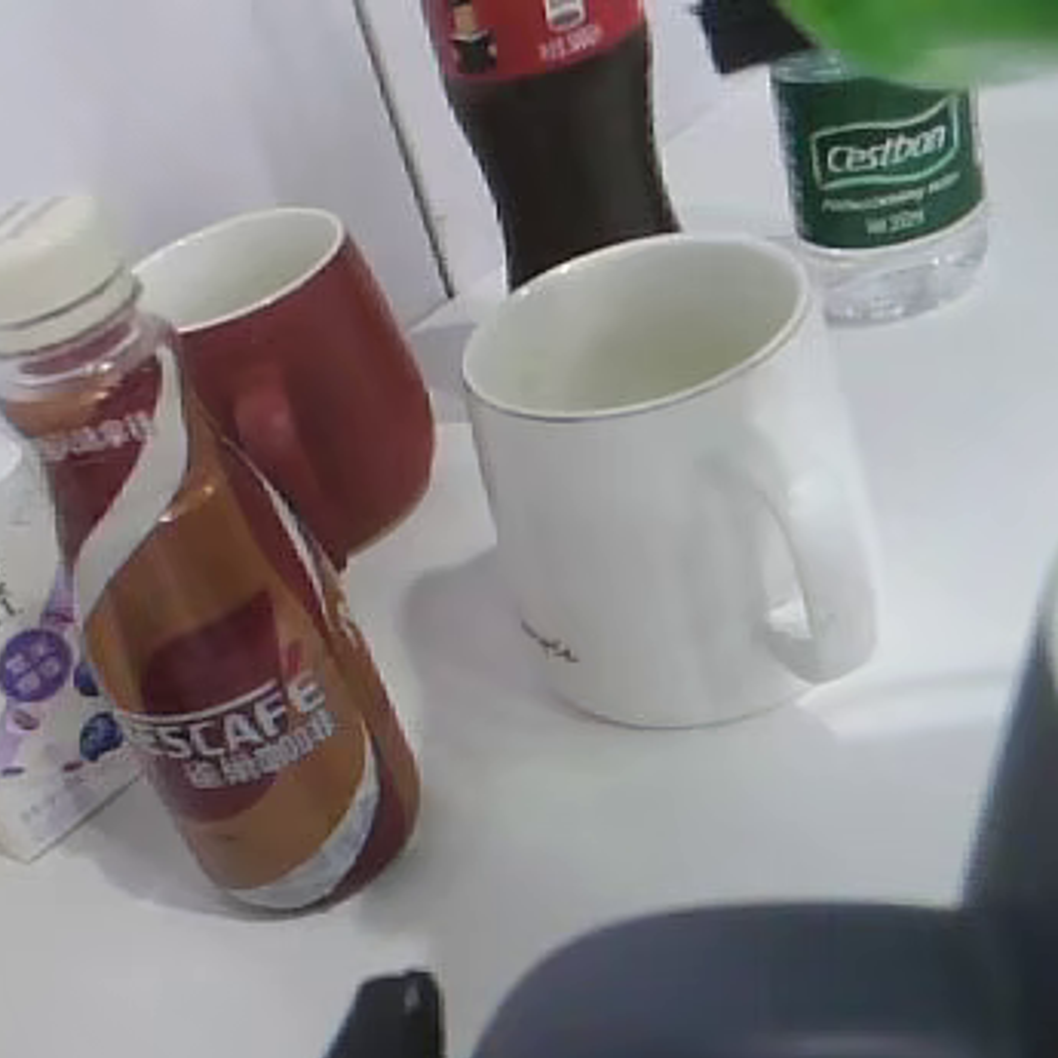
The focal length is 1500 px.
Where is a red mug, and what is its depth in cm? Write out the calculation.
Position in the image: (295, 345)
Edges: (220, 225), (397, 522)
Apparent size = √((397 - 220)² + (522 - 225)²) = 346 px
Physical size ≈ 10.9 cm
Depth = focal length · physical size / apparent size = 1500 · 10.9 / 346 = 47.3 cm
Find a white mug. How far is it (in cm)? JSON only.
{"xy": [663, 427], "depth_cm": 31.4}
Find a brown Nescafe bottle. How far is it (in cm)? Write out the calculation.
Position in the image: (234, 660)
Edges: (28, 203), (335, 896)
Apparent size = √((335 - 28)² + (896 - 203)²) = 758 px
Physical size ≈ 16.1 cm
Depth = focal length · physical size / apparent size = 1500 · 16.1 / 758 = 31.9 cm
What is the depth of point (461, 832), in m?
0.359
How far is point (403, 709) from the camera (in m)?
0.405
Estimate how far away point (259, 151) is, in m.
0.526
